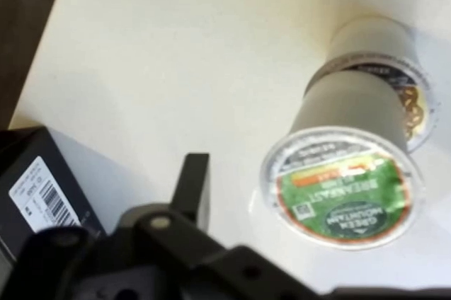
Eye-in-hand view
Input: If the photo were rotated a quarter turn clockwise, would the green printed lid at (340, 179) end up nearer the top or bottom?
Output: Bottom.
Input: If the camera rolled a half turn around its lens axis, which side of the image would the green printed lid be on, right or left?
Output: Left.
